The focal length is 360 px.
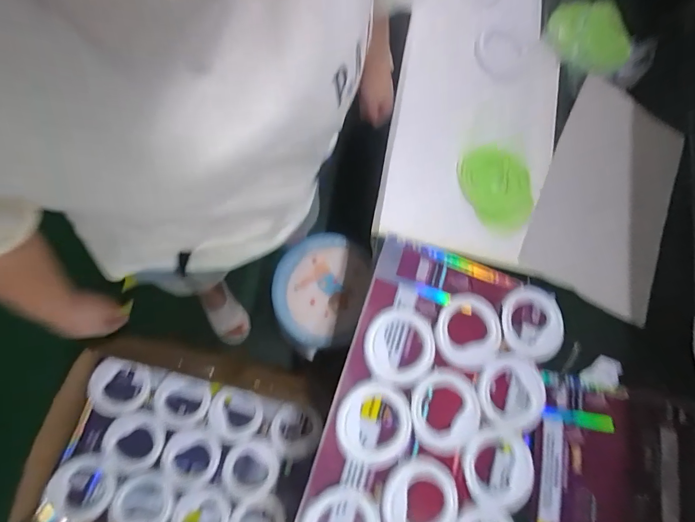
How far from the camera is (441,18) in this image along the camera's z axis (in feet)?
2.844

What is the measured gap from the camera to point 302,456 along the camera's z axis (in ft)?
3.088

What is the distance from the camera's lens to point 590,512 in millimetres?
681

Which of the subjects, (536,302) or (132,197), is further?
(536,302)

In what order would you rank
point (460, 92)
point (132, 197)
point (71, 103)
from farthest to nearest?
point (460, 92) > point (132, 197) > point (71, 103)

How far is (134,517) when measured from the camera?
850mm

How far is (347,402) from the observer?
25.01 inches

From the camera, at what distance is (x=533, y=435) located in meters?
0.695

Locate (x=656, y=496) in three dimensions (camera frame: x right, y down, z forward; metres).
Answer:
(0.605, 0.461, 0.711)

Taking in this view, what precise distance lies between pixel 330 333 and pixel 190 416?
0.405 metres

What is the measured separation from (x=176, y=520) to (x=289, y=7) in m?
1.055

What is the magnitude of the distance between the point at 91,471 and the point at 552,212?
135.3cm

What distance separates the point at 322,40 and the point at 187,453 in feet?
3.177

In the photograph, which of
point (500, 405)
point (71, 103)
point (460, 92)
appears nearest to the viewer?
point (71, 103)

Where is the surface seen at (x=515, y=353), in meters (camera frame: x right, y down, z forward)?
(0.331, 0.181, 0.715)

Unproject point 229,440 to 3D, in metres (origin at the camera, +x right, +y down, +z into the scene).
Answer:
(-0.295, 0.449, 0.910)

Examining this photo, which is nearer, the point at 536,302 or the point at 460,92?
the point at 536,302

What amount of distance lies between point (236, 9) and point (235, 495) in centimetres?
100.0

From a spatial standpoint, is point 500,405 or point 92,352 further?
point 92,352

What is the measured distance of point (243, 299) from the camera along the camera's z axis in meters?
1.342

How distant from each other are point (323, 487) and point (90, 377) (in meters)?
0.627

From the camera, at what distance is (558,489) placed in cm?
68.4

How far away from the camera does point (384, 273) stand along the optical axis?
27.26 inches
